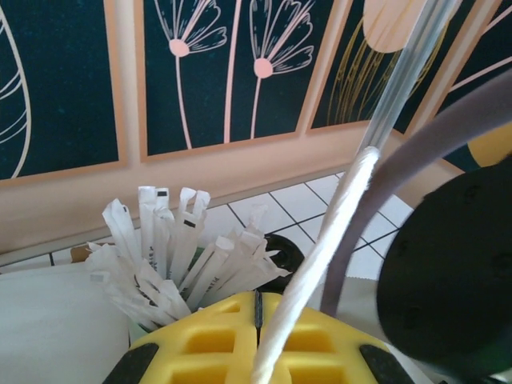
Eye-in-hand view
How far should the hand move laterally to line up with the white wrapped straws at (172, 256)? 0.078 m to the left
What lateral offset separates the black round lid at (293, 250) from the gripper's fingertips? 0.045 m to the right
Along the gripper's axis, how far is the black round lid at (293, 250) ahead of the jaws? Approximately 0.252 m
What's the approach distance from the fingertips to the white wrapped straws at (172, 256)? Approximately 0.165 m
